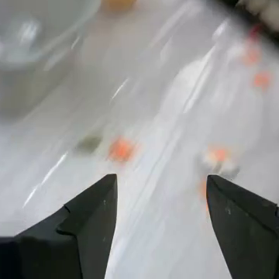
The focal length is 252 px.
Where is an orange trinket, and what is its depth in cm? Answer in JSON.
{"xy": [121, 149], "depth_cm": 26.8}
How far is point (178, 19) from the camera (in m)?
0.43
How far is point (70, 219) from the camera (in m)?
0.07
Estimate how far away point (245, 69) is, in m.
0.44
